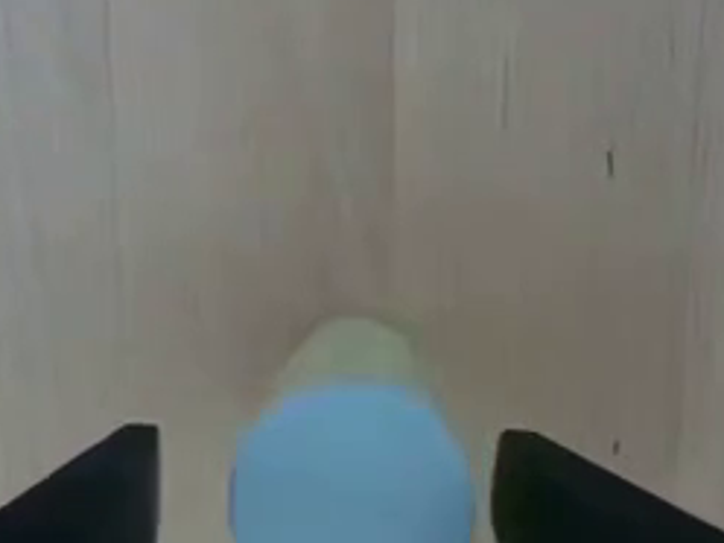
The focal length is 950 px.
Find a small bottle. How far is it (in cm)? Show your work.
Position in the image: (351, 491)
Opposite edges: (232, 468), (468, 468)
Apparent span = 468 - 232 = 236 px
Real span ≈ 2.5 cm
Depth = focal length * real span / apparent span = 950 * 2.5 / 236 = 10.1 cm
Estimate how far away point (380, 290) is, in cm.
15.6
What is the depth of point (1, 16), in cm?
15.7
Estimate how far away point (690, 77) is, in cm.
14.5
